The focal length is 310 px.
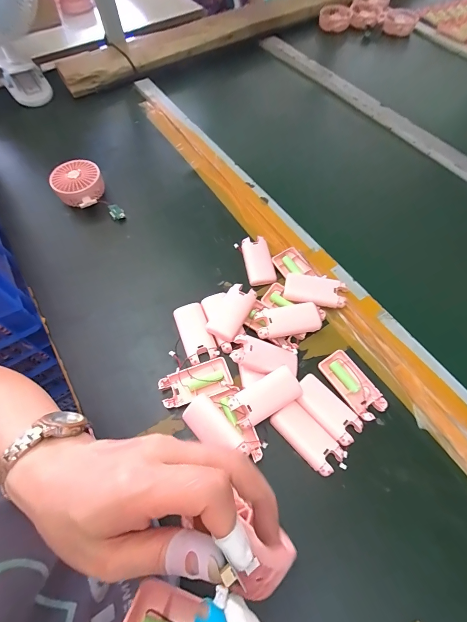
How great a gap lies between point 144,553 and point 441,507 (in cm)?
37.0

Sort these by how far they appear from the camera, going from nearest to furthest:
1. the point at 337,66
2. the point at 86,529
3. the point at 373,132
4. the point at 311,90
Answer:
1. the point at 86,529
2. the point at 373,132
3. the point at 311,90
4. the point at 337,66

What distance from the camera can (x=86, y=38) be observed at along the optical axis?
2.685 ft

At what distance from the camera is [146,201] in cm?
58.8

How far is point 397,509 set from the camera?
0.36 meters

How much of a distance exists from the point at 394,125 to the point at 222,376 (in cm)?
67.2

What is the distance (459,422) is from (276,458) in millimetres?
241

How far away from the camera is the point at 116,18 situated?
0.72 metres

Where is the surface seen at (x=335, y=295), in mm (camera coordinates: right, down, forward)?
(153, -24, 463)

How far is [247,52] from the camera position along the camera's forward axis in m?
0.82

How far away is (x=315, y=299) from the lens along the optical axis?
1.542ft

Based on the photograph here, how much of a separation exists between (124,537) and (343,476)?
0.30 m

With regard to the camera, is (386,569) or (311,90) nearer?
(386,569)

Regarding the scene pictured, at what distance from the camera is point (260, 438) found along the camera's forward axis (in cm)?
39.3

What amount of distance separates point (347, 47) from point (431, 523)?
3.711ft

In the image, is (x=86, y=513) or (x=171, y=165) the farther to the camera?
(x=171, y=165)

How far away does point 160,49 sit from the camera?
0.76 m

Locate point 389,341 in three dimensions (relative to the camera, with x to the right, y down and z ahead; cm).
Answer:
(22.4, 4.4, 44.5)

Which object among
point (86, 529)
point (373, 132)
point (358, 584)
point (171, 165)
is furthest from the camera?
point (373, 132)

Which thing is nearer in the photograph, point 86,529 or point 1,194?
point 86,529

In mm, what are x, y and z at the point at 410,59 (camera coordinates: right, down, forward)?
(504, -717, 880)

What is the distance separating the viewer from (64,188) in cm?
55.2

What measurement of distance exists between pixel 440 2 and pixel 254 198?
2.930ft
